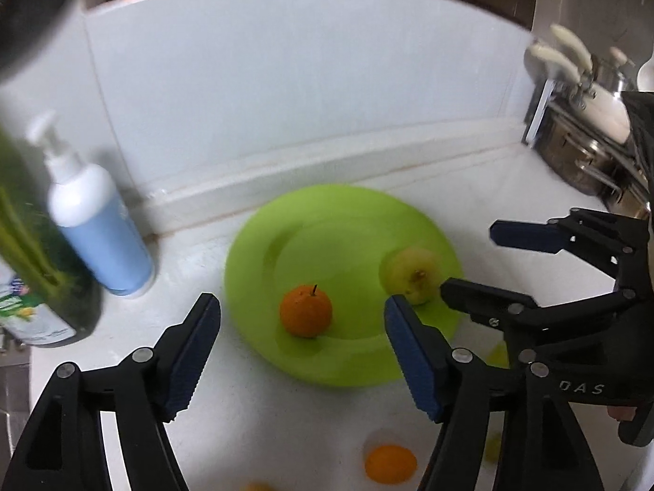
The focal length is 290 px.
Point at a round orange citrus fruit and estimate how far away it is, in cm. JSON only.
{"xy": [306, 306], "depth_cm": 20.3}
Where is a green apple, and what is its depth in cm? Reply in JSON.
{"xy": [411, 272], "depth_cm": 21.2}
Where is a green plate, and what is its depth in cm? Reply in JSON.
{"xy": [330, 236], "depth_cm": 29.6}
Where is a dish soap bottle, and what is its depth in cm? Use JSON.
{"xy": [87, 208], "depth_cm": 16.4}
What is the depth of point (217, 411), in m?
0.179
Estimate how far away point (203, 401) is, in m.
0.183
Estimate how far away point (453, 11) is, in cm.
25.1
